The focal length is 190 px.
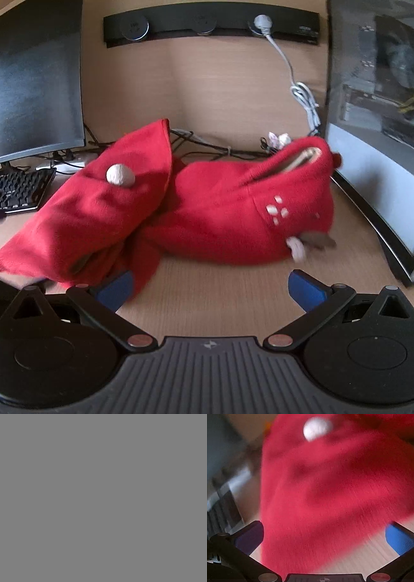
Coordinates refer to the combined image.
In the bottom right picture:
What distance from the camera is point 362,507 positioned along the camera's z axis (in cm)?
12.8

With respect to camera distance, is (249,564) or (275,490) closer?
(249,564)

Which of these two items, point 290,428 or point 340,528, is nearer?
point 340,528

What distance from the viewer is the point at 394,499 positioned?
0.12 metres

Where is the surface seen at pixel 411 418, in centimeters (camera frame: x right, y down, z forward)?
(13.0, -10.0, 20.5)

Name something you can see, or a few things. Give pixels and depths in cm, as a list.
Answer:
- pompom (316, 428): 24.4 cm
- garment (338, 481): 14.3 cm

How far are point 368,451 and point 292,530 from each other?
0.10 m

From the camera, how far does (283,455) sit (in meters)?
0.27

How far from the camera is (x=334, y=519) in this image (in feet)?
0.47

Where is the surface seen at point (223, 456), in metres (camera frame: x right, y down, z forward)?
(-0.167, -0.075, 0.334)

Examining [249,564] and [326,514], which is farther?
[326,514]

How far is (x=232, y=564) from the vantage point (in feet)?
0.23

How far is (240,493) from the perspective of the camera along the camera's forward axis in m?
0.41

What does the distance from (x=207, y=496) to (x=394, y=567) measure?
497 millimetres

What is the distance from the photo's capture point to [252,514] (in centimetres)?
32.2

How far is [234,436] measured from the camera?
1.063 ft

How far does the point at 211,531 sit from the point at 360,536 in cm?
28.7
